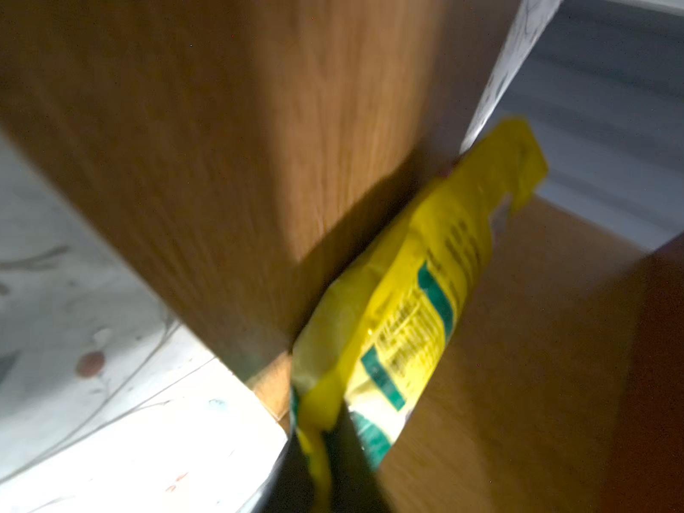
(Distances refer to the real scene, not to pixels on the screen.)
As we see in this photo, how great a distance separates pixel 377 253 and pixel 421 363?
39 mm

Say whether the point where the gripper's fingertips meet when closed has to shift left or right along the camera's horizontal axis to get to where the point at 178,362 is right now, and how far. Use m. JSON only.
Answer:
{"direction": "left", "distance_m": 0.048}

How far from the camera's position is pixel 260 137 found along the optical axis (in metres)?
0.05

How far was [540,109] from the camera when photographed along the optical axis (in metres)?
0.38

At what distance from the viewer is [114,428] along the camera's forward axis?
0.264 feet

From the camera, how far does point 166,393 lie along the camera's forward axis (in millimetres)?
92

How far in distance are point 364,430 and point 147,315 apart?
2.78 inches

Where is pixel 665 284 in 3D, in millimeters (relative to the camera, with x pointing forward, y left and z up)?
(200, -212, -17)

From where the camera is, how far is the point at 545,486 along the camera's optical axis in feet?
0.50

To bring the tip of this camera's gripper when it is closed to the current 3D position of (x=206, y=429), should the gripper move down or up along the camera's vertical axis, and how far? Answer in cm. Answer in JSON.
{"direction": "down", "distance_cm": 2.7}

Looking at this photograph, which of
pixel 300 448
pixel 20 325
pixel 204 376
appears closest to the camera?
pixel 20 325

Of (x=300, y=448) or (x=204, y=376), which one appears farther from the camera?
(x=204, y=376)

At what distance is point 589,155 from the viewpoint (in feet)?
1.17

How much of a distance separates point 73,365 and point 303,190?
61mm

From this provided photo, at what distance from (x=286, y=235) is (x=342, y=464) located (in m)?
0.05

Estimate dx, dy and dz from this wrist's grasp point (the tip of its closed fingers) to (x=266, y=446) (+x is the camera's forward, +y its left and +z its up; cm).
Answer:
(17.0, 6.7, -11.5)

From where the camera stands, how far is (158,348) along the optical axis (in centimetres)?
7.8

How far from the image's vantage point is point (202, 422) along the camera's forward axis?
0.415 ft

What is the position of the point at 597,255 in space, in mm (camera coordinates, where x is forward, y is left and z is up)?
(231, -196, 1)

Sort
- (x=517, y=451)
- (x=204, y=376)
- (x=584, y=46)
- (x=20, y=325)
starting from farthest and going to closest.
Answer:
1. (x=584, y=46)
2. (x=517, y=451)
3. (x=204, y=376)
4. (x=20, y=325)

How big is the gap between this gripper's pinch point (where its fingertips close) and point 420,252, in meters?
0.06

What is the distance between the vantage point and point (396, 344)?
0.305 ft

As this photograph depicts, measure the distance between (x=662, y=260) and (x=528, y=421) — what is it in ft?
0.51

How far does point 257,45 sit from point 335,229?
0.05 meters

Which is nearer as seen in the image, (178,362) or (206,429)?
(178,362)

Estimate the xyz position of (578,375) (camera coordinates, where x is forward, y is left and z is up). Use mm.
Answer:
(182, -143, -67)

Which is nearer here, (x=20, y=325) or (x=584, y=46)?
(x=20, y=325)
